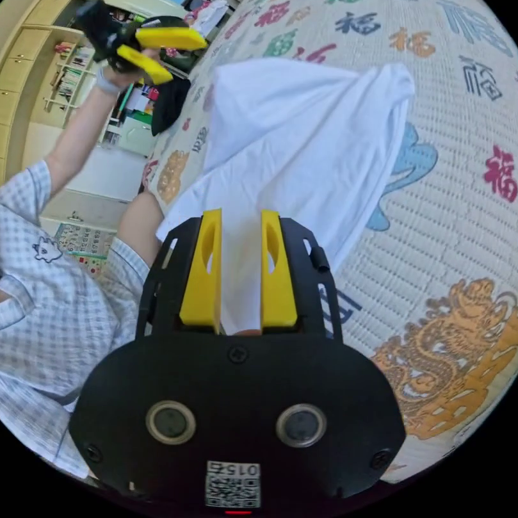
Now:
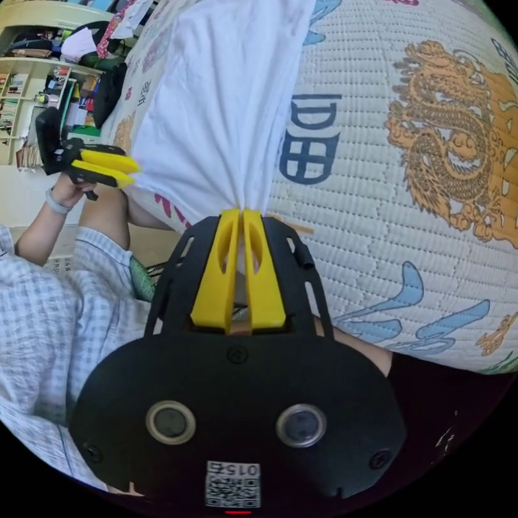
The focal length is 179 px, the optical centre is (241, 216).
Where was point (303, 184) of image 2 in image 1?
hidden
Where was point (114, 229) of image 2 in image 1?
[148, 251]
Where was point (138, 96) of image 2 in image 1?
[194, 138]
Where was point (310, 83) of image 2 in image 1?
[345, 279]
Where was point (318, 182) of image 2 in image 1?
hidden
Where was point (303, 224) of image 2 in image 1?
hidden
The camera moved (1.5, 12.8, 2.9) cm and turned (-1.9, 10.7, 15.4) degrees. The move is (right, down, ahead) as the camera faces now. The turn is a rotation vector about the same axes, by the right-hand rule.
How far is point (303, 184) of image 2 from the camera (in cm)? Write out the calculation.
In image 1: hidden, so can't triangulate
Depth ≈ 12.2 cm
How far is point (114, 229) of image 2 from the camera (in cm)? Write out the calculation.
In image 1: (148, 251)
Lens distortion: too large to triangulate
Depth ≈ 38.9 cm
